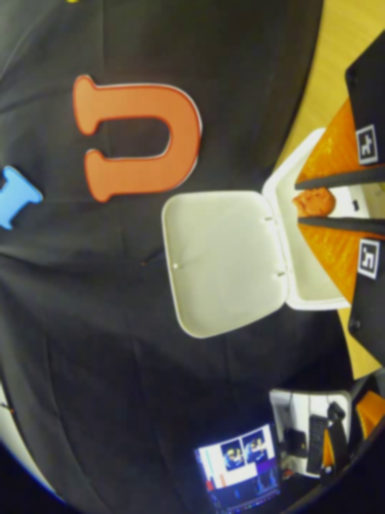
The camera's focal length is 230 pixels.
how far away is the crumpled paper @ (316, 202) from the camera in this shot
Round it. 11 cm
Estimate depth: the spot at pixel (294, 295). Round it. 31 cm
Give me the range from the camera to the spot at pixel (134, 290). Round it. 69 cm
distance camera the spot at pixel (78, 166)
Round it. 41 cm
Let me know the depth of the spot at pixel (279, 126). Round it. 45 cm
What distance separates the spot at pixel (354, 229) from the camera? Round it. 7 cm
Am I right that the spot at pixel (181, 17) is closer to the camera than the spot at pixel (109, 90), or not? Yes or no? Yes
